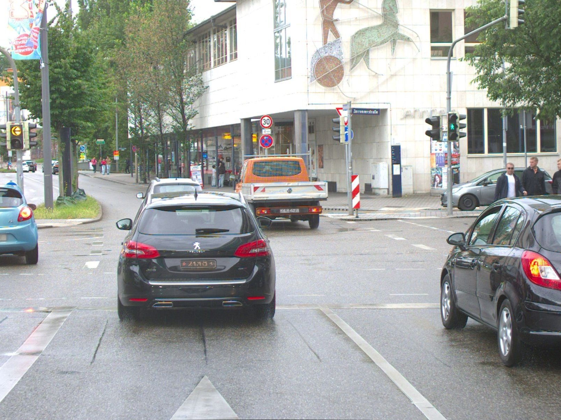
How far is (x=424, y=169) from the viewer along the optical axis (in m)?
51.6

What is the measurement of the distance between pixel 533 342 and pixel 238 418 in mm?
2848

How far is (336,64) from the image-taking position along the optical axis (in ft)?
165

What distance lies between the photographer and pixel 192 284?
41.2 feet

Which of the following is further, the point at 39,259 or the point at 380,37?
the point at 380,37

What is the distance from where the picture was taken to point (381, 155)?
176 feet

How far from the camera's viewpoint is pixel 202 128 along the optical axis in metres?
75.7

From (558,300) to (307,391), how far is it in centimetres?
218

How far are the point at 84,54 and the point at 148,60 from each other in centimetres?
3277

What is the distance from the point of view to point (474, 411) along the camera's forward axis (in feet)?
27.9

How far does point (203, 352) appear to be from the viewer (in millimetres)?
11396

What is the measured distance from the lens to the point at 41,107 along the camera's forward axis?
4297cm

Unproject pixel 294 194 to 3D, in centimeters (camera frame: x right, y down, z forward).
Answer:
(36, -39, 3065)

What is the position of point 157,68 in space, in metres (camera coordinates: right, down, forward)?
(-7.73, -8.89, 75.39)

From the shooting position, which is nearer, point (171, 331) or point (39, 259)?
point (171, 331)

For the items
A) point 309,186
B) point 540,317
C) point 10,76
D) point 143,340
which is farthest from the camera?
point 10,76

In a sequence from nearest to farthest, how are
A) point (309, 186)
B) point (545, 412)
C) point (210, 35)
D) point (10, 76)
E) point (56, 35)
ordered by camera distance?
point (545, 412) → point (309, 186) → point (56, 35) → point (10, 76) → point (210, 35)

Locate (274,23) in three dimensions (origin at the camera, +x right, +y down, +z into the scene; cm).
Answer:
(-29, -851, 5511)

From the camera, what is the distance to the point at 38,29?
40309 millimetres

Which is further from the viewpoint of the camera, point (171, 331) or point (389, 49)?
point (389, 49)

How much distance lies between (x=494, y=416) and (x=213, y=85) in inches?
2723

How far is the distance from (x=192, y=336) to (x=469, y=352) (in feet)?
9.58

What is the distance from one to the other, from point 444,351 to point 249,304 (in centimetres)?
228
